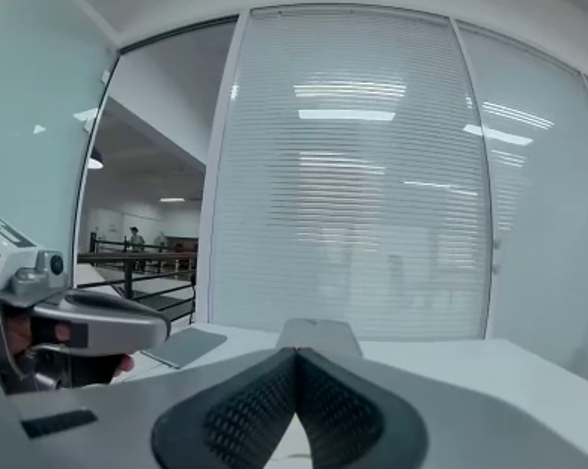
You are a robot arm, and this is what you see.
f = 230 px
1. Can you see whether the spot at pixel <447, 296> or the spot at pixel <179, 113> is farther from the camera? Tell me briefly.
the spot at pixel <179, 113>
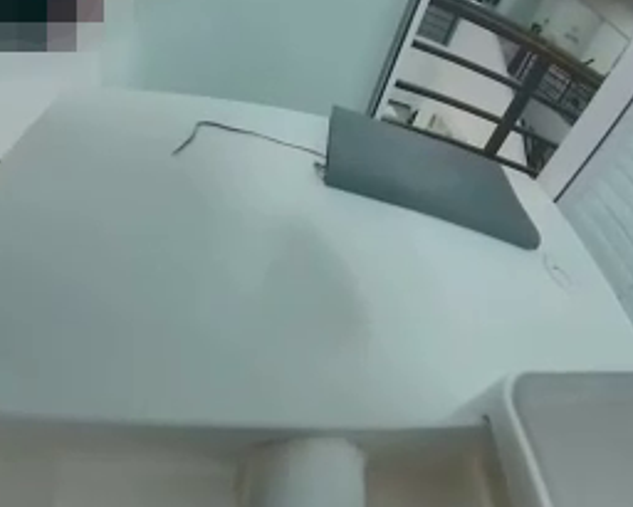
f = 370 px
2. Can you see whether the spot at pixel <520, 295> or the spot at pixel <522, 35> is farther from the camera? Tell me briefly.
the spot at pixel <522, 35>
